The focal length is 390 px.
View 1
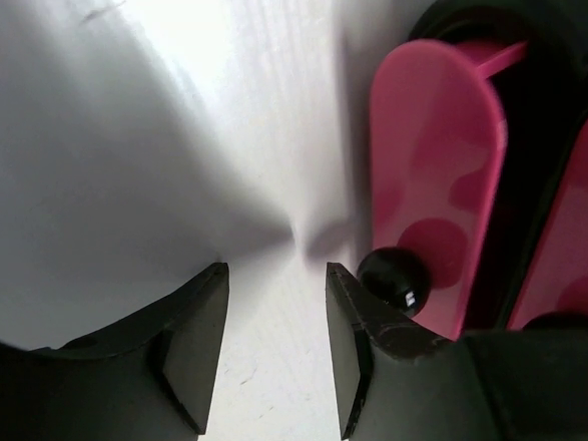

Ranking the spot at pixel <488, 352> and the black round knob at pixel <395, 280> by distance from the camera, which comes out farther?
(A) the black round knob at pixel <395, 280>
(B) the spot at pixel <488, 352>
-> (A)
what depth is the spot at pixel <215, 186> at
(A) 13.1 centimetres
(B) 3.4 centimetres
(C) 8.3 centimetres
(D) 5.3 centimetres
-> (A)
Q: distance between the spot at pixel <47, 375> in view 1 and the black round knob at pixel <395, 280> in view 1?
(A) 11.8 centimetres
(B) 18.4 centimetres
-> (A)
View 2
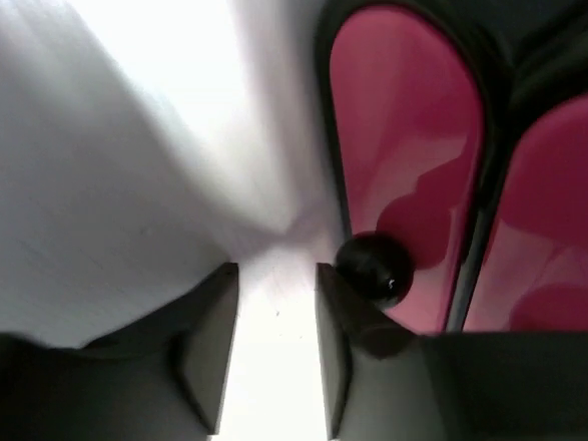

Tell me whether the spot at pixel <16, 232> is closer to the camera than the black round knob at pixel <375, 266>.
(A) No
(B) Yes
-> (B)
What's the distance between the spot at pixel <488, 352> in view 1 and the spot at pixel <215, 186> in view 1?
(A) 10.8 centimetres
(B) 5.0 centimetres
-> (A)
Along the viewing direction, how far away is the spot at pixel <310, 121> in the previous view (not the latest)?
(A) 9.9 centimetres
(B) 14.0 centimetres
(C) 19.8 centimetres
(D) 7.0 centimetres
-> (B)
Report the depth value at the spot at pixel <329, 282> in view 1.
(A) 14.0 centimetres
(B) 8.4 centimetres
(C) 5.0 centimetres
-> (A)
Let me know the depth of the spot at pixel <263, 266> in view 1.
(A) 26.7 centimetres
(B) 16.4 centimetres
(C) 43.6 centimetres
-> (B)
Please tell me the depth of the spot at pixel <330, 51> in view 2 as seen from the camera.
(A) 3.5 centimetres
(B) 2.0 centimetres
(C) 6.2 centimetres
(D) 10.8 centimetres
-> (D)
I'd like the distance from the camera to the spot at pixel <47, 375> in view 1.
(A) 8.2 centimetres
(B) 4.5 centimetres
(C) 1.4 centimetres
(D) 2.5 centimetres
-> (B)
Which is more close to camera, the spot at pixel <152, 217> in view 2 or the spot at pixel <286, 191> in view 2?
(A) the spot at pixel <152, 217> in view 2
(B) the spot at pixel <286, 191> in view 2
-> (A)
